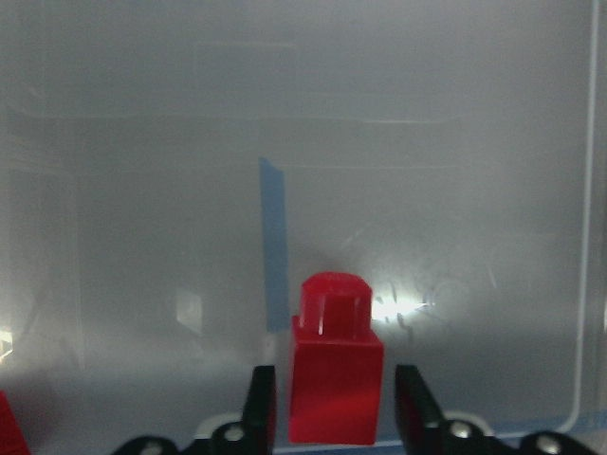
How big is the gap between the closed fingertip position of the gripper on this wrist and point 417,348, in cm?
5.1

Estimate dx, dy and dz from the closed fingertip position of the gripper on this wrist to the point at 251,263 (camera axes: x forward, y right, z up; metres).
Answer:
(0.023, -0.035, 0.043)

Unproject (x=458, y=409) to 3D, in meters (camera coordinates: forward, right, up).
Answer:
(0.200, 0.069, -0.083)

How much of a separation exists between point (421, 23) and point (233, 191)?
0.105 meters

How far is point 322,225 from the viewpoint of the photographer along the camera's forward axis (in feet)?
0.609

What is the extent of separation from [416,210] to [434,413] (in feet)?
0.297

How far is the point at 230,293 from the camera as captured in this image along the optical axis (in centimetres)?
18.3

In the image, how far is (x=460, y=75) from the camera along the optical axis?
187 mm

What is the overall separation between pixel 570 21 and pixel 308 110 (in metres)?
0.122

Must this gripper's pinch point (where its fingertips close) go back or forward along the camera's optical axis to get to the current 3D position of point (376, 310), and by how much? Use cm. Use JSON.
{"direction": "forward", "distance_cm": 3.1}

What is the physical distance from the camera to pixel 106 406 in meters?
0.181

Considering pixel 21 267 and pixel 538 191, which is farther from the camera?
pixel 538 191

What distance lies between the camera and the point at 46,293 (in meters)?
0.175

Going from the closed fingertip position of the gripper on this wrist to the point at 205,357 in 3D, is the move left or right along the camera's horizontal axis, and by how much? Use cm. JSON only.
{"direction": "left", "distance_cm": 5.5}

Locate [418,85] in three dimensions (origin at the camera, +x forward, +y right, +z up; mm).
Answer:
(185, 47, 60)

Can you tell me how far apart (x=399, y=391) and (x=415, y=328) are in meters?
0.051

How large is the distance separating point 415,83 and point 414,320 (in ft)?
0.336

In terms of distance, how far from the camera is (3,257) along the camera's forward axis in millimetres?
172

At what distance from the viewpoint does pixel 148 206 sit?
0.177 meters

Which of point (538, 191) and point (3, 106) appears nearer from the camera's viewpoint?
point (3, 106)

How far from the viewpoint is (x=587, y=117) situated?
19.6 centimetres

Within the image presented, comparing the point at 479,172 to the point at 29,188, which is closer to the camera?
the point at 29,188

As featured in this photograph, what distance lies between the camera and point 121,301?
0.178 m

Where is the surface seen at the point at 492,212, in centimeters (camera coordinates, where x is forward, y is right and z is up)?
(19.4, 8.2, 0.6)

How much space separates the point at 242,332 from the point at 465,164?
0.120 m
